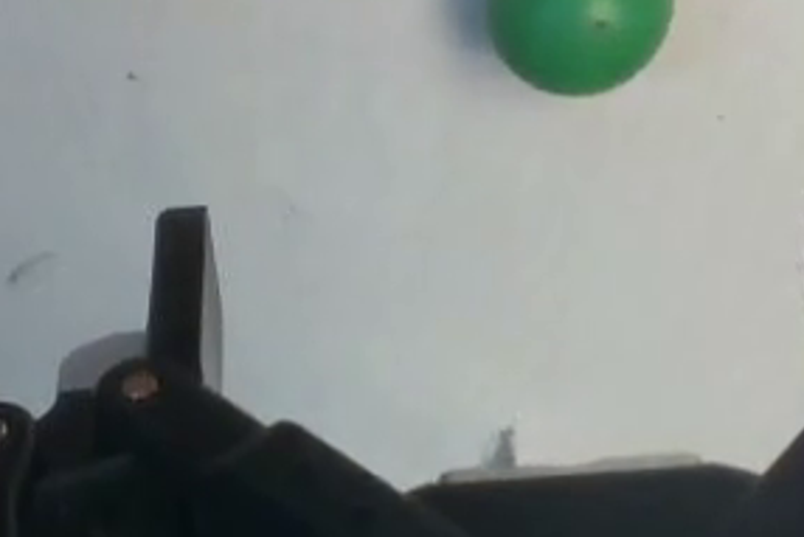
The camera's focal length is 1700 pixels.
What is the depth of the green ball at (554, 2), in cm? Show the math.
True span ≈ 4.3 cm
Edges: (490, 2), (673, 2)
Apparent span = 673 - 490 = 183 px
Depth = focal length × true span / apparent span = 1700 × 4.3 / 183 = 39.9 cm
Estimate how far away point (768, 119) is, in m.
0.462
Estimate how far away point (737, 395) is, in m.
0.526
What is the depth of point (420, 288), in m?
0.498
